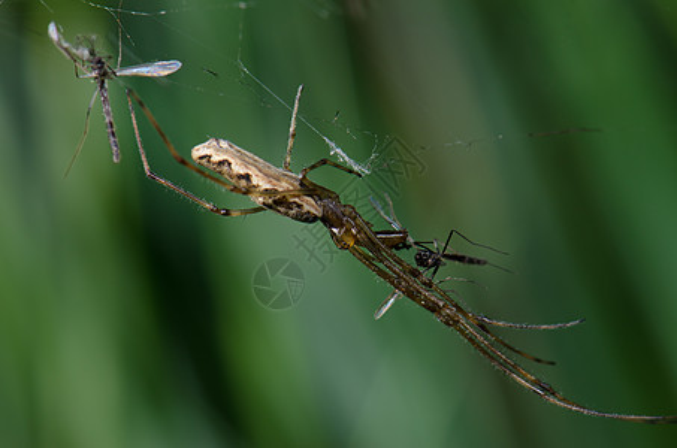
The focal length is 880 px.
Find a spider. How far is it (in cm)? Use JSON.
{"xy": [347, 239], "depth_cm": 4.9}
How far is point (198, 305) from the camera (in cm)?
5.8
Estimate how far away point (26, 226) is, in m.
0.058
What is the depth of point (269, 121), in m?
0.059
